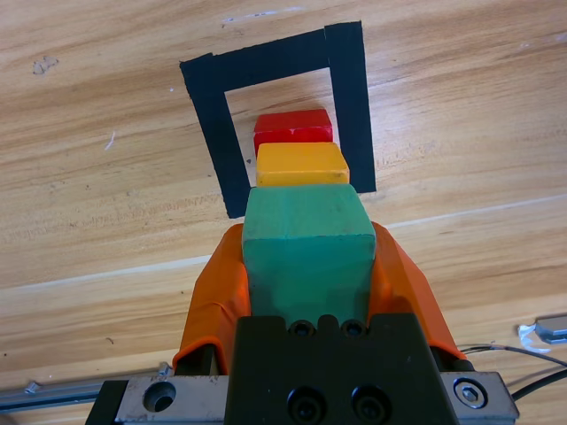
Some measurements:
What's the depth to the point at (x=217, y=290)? It's 10.3 centimeters away.
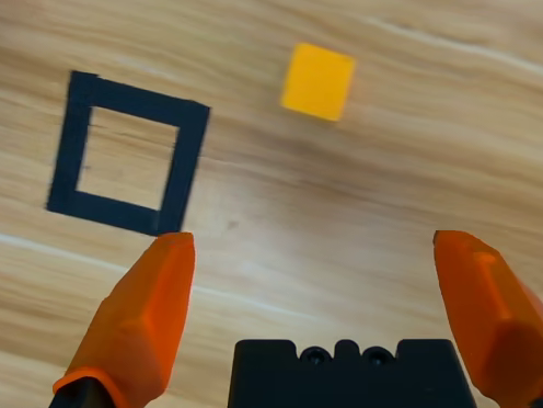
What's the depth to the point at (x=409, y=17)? It's 29.5 centimeters away.
